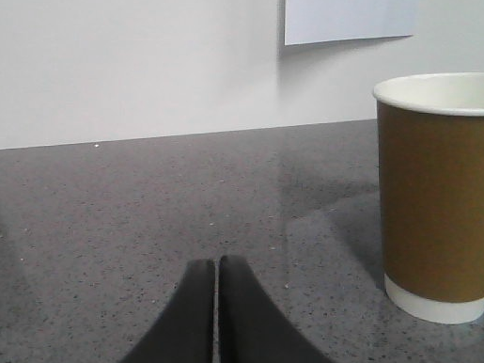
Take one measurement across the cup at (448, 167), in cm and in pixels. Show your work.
Real size ≈ 15.1 cm
Edge pixels: (448, 73), (448, 323)
Apparent size = 323 − 73 = 250 px
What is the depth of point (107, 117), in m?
0.640
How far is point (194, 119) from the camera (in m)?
0.651
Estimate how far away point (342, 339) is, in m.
0.254
